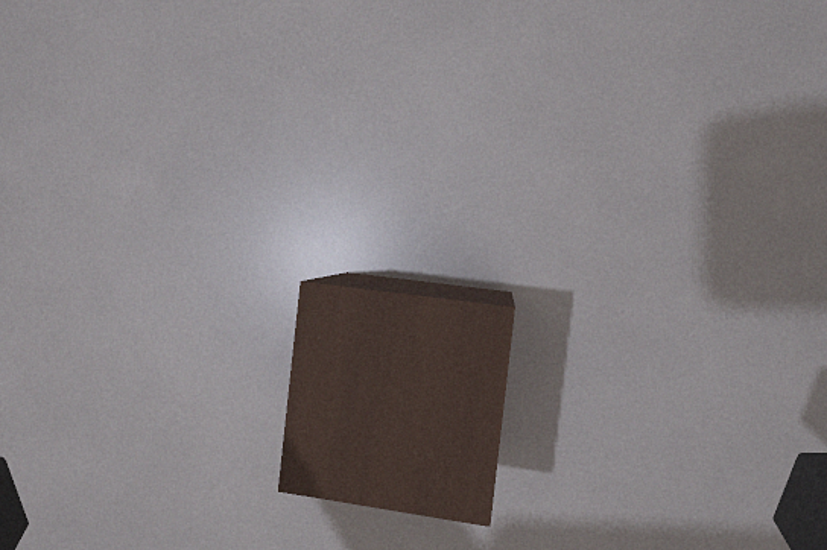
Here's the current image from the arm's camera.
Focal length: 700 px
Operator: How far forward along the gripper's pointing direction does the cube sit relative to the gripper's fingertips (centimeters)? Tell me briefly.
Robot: 3.8 cm or so.
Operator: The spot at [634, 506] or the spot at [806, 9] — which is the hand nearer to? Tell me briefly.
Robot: The spot at [634, 506] is nearer.
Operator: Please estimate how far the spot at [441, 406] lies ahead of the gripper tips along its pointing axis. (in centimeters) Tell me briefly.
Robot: 3.6 cm from the fingertips.
